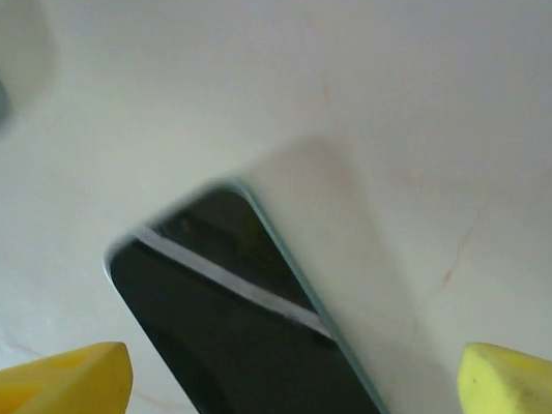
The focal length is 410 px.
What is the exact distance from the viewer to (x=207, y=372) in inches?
6.76

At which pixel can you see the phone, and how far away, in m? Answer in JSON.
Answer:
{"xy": [251, 354], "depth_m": 0.164}

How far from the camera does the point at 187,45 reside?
0.516 ft

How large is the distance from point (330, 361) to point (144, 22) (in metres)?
0.151

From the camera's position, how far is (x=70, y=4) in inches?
6.48

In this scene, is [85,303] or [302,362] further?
[85,303]

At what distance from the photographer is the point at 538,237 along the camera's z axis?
14.1 centimetres

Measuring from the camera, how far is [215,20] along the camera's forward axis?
15.4 cm

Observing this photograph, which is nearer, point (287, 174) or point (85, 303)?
point (287, 174)

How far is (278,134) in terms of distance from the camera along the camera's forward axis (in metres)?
0.155

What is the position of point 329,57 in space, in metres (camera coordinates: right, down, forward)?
(0.019, -0.054, 0.147)

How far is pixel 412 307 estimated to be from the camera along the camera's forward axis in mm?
155

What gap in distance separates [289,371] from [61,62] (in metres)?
0.156

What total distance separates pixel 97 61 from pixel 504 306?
185 millimetres

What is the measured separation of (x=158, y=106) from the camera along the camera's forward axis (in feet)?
0.537

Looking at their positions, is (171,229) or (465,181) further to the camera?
(171,229)

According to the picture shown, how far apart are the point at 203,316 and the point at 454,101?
127 millimetres

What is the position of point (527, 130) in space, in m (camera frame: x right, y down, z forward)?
(0.087, -0.026, 0.137)
